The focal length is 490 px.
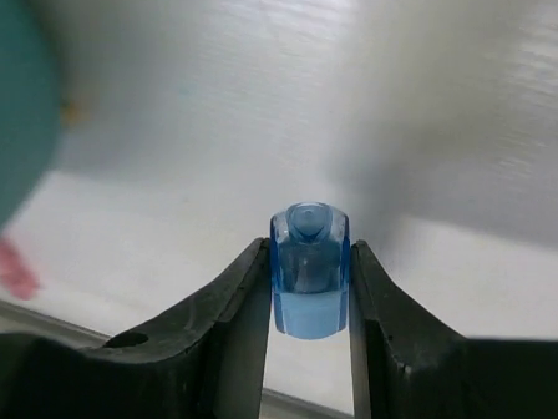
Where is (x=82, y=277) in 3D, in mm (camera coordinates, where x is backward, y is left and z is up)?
(-323, 123, -42)

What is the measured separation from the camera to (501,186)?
15.5cm

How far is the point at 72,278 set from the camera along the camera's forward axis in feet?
1.084

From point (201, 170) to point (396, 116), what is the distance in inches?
3.44

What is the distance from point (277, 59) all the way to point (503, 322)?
0.494 feet

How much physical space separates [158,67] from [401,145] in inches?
3.41

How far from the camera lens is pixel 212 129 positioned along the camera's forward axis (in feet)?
0.599

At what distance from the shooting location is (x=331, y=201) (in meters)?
0.189

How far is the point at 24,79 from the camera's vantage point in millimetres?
146

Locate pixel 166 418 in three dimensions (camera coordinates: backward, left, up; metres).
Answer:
(-0.057, 0.013, -0.023)

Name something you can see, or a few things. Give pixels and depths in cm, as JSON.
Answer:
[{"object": "blue marker", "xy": [309, 294], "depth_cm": 14.4}]

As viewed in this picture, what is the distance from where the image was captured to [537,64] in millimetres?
121

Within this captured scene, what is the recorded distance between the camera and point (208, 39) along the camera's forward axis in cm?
15.3

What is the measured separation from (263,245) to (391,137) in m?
0.055

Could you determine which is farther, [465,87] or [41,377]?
[465,87]

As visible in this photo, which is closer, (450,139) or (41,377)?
(41,377)

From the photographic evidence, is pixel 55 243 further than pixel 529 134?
Yes

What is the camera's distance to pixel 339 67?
144 mm
